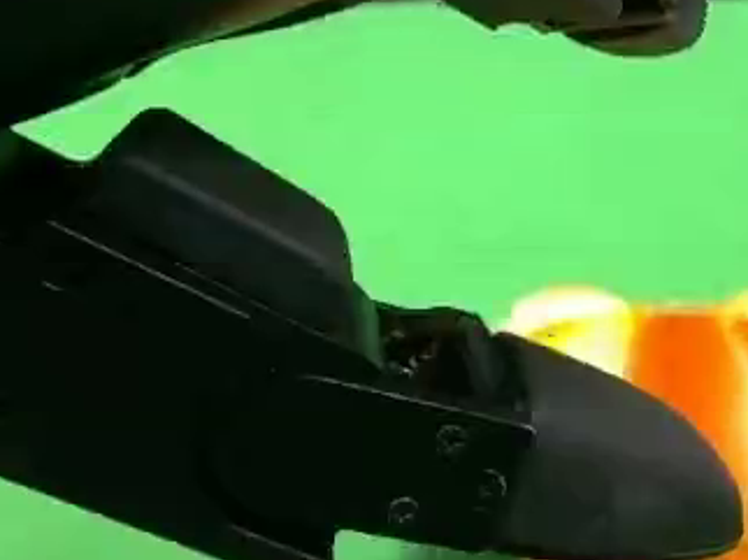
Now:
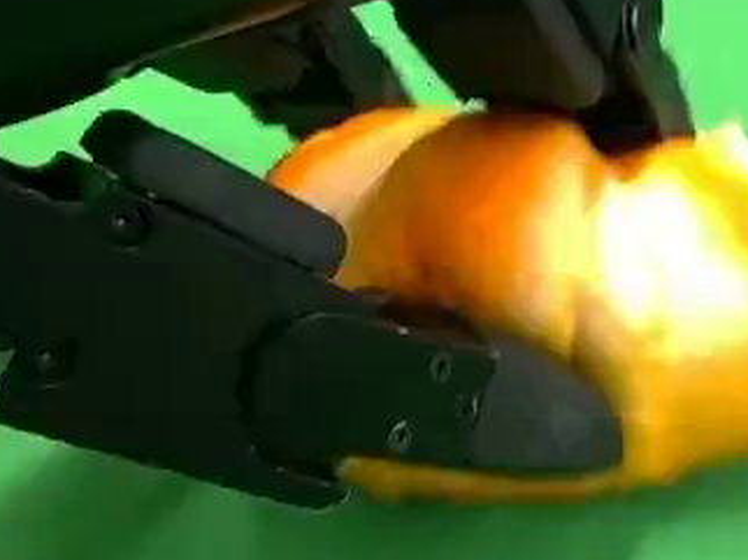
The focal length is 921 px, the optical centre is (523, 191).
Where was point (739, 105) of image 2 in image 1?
[698, 170]
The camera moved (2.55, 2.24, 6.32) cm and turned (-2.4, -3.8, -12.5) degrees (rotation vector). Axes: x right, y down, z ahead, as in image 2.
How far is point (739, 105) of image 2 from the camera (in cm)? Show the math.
Match in image 1: (698, 170)
Lens distortion: small
Without the rotation = (698, 170) rotated by (2.4, 3.8, 12.5) degrees = (767, 177)
Shift in y = 177 − 105 = 72 px
Pixels from centre = 177 − 191 = -14 px
Depth = (focal length × move down − pixels from centre × move ahead) ÷ shift = (921 × 2.24 − (-14) × 6.32) ÷ 72 = (2063.04 − (-88.48)) ÷ 72 = 2151.52 ÷ 72 = 29.9 cm
